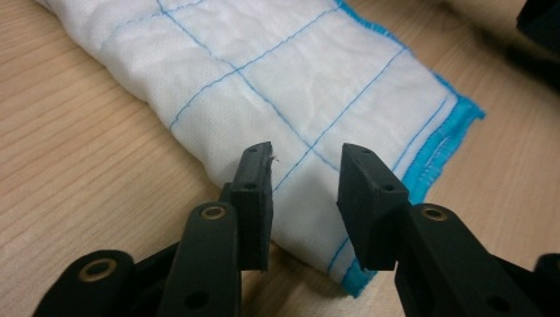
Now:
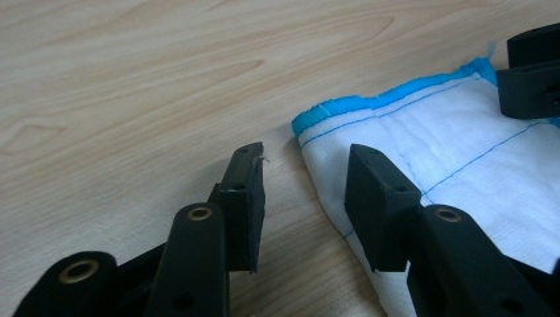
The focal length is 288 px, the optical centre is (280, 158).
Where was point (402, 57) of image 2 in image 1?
out of view
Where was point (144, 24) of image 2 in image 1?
out of view
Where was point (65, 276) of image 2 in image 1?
on the gripper
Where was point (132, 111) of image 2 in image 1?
out of view
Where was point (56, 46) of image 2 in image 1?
out of view
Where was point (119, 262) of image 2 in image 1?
on the gripper
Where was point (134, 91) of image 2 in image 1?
out of view
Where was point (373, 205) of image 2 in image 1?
on the gripper
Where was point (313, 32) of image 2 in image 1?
out of view
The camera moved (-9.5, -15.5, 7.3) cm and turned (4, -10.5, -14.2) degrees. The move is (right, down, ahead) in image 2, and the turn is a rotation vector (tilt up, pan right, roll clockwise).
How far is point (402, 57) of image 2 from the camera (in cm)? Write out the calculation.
In image 1: out of view, so can't triangulate
Estimated depth ≈ 16.6 cm
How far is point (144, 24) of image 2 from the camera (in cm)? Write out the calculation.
In image 1: out of view, so can't triangulate
Estimated depth ≈ 14.7 cm
